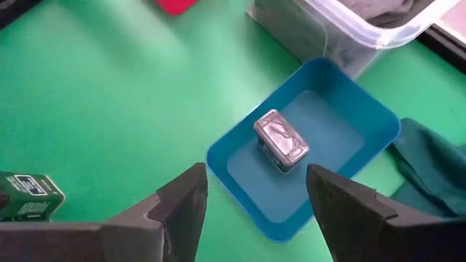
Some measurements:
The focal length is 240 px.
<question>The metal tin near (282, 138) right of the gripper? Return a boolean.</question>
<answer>true</answer>
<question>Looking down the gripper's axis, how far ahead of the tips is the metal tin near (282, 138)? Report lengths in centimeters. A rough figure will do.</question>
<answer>12 centimeters forward.</answer>
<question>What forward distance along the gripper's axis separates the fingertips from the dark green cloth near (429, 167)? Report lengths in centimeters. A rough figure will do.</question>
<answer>Close to 14 centimeters.</answer>
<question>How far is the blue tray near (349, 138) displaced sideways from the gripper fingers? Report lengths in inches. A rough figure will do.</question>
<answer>It's 5 inches right.</answer>
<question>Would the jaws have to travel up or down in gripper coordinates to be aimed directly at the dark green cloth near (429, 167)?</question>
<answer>You'd move down.</answer>
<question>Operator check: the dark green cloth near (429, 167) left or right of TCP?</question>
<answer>I'm going with right.</answer>
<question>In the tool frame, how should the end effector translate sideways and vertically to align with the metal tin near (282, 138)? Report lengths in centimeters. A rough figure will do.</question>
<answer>Move 4 centimeters right and 3 centimeters down.</answer>
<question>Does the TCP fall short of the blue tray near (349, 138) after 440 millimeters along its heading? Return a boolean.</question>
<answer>false</answer>
